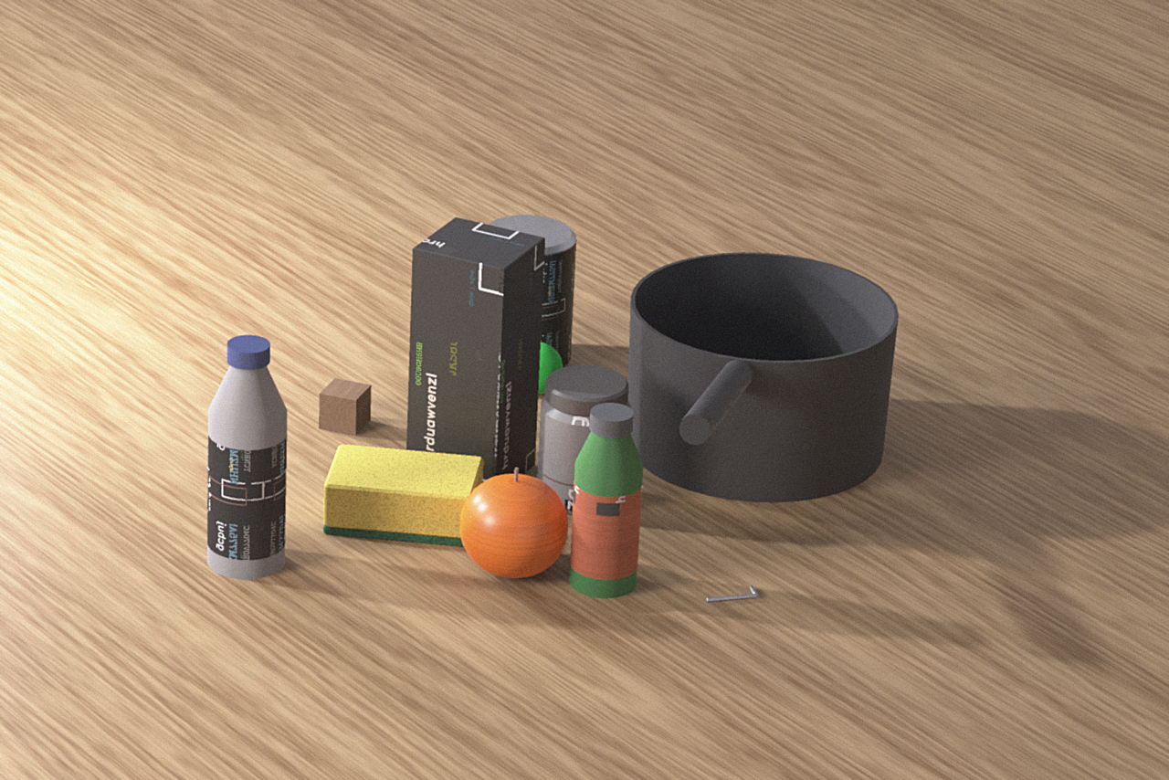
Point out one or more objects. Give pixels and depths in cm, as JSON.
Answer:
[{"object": "box", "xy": [476, 344], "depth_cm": 304.2}, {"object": "hex key", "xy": [735, 597], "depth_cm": 296.2}]

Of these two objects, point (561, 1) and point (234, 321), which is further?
point (561, 1)

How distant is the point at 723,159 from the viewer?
145.94 inches

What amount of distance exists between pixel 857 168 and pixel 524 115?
30.7 cm

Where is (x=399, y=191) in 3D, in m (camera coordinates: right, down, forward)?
(-0.158, -0.170, 3.608)

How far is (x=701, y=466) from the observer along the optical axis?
10.176 feet

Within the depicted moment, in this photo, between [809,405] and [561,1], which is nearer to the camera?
[809,405]

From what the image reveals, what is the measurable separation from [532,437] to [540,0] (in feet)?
3.325

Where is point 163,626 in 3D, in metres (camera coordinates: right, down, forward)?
(-0.289, 0.162, 2.891)

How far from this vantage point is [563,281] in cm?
325.3

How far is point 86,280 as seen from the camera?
340.9 cm

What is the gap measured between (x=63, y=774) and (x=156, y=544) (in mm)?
324

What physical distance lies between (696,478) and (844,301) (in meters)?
0.207

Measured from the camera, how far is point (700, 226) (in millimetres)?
3567

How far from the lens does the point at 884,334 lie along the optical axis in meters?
3.105

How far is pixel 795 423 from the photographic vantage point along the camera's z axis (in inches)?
121.14

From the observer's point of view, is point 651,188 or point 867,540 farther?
point 651,188

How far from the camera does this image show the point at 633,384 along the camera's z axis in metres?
3.143
